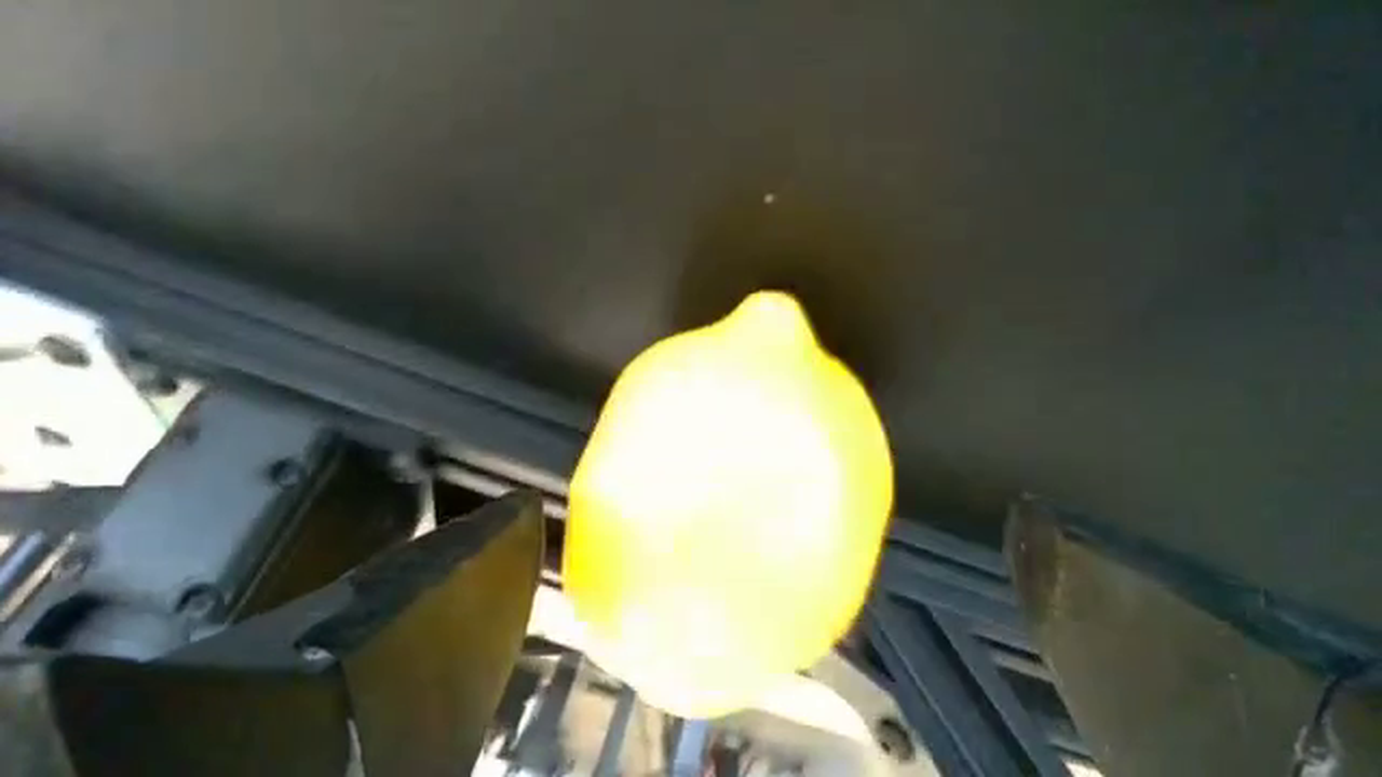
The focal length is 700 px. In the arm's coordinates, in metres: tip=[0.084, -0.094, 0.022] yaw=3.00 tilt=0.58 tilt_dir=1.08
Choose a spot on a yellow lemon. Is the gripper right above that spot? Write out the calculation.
Yellow lemon: at (735, 508)
Spot straight below the gripper: (762, 518)
Gap right in the picture: about -0.004 m
Gap up in the picture: about 0.007 m
Picture right, in the arm's axes = (cos(yaw), sin(yaw)) = (cos(3.00), sin(3.00)) = (-0.990, 0.141)
Picture up, in the arm's axes = (-sin(yaw), cos(yaw)) = (-0.141, -0.990)
Move = gap right * picture right + gap up * picture up = -0.004 * (-0.990, 0.141) + 0.007 * (-0.141, -0.990) = (0.003, -0.007) m
New position = tip + move = (0.084, -0.094) + (0.003, -0.007) = (0.087, -0.101) m
Length of the move = sqrt(0.003^2 + (-0.007)^2) = 0.008 m
Lined up (within 0.02 m)? 0.008 < 0.02, so yes
